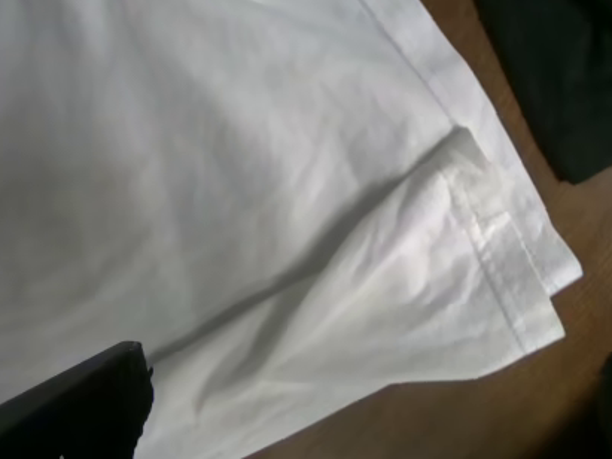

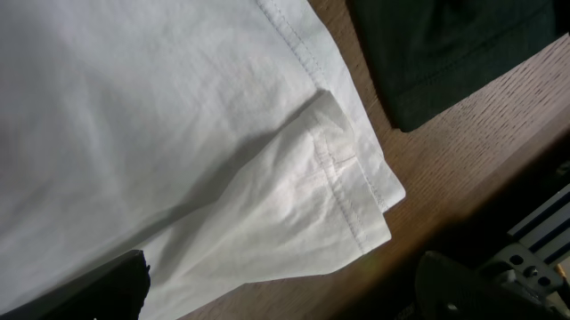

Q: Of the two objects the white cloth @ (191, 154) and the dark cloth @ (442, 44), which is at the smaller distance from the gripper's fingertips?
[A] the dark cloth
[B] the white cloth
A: [B]
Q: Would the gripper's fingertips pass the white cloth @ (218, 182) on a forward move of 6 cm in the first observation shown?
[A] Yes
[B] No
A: [B]
